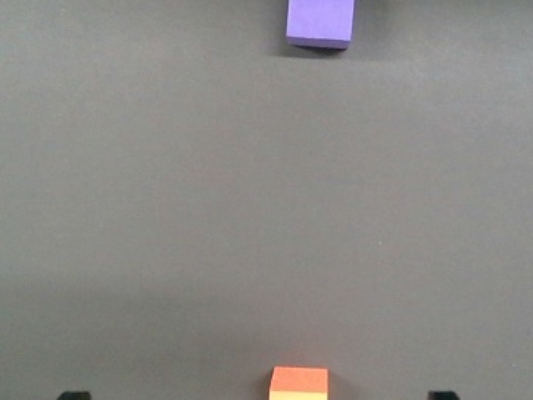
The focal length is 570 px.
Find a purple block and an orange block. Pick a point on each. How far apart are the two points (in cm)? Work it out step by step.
Purple block: pixel (320, 16), depth ≈ 53.1 cm
Orange block: pixel (298, 388), depth ≈ 59.0 cm
Gap across the image ≈ 36.7 cm
Depth gap = 59.0 - 53.1 = 5.9 cm
Total distance = √(gap across the image² + depth gap²) = √(36.7² + 5.9²) = 37.2 cm
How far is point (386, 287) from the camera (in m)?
0.620
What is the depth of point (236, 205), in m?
0.618
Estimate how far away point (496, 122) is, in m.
0.589
